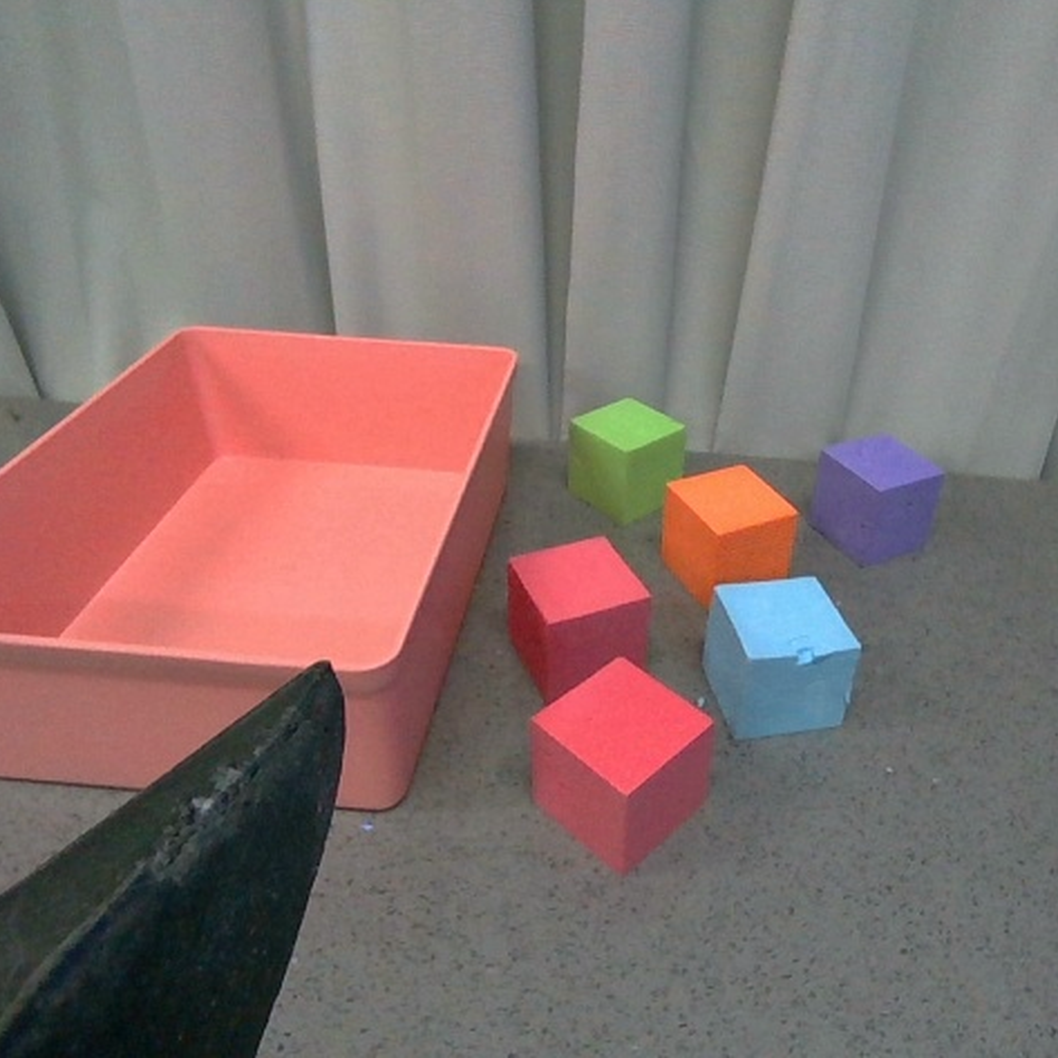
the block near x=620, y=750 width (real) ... 8.0 centimeters
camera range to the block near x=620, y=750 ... 37.9 centimeters
